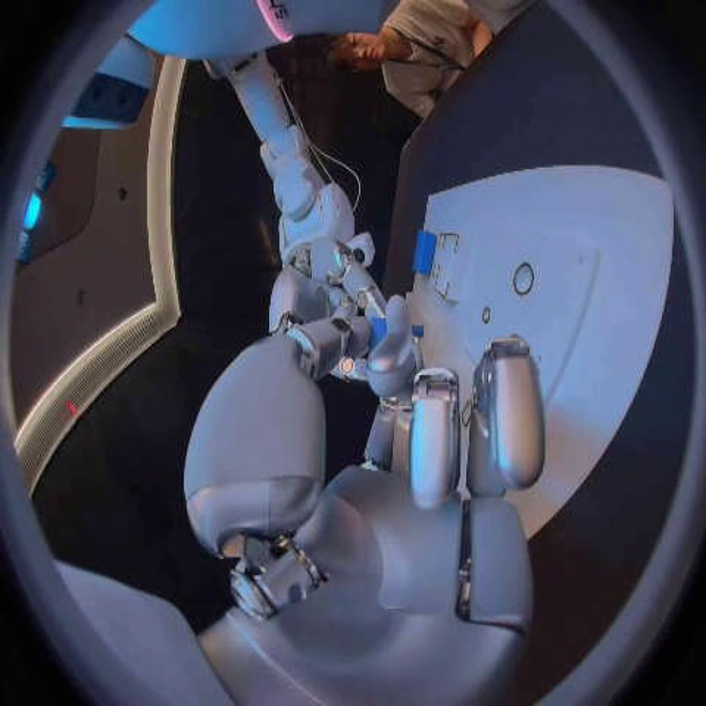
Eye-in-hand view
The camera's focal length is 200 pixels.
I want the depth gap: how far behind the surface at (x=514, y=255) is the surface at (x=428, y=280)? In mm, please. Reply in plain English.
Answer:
I'd say 194 millimeters.
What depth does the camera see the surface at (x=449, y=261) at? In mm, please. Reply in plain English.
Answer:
About 226 millimeters from the camera.
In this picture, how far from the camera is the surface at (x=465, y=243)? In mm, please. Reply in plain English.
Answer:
The camera is 208 millimeters from the surface at (x=465, y=243).
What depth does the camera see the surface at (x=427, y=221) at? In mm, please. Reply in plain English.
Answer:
Roughly 336 millimeters from the viewpoint.
